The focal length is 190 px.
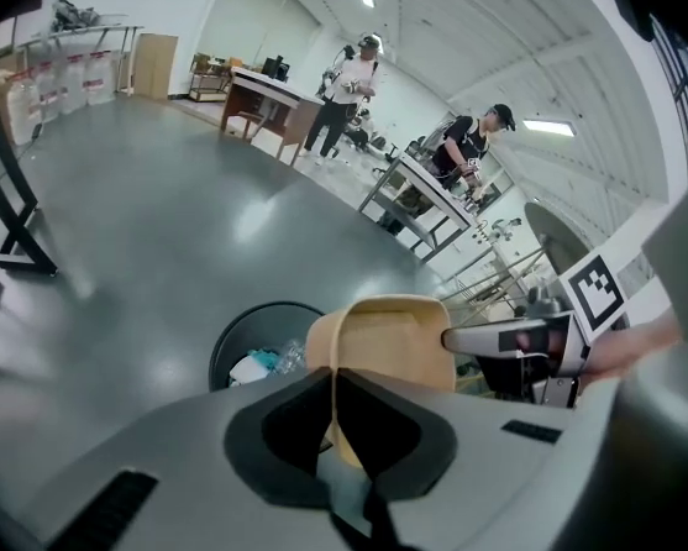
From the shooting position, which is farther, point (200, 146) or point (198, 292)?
point (200, 146)

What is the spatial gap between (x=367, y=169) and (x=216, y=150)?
3.32 meters

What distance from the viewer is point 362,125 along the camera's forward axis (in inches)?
163.36

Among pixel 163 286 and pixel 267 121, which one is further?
pixel 267 121

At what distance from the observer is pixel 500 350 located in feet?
0.45

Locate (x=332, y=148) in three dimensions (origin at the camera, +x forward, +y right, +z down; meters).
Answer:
(3.254, -0.198, -2.490)

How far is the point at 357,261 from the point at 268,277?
0.48 meters

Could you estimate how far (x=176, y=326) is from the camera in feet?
1.23

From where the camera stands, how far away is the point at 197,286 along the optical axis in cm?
46.4

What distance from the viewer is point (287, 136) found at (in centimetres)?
108.5

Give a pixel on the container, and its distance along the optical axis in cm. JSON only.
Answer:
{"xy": [389, 346], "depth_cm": 18.3}

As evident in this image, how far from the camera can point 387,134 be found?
5042mm

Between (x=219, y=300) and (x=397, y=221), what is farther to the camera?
(x=397, y=221)

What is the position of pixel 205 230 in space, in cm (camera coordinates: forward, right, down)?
(57.7, -50.7, -17.0)

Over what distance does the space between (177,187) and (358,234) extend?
97.5cm

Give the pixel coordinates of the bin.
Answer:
[252,351]

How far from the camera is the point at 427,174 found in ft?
3.54

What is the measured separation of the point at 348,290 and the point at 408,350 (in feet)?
2.00

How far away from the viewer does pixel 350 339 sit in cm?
15.6
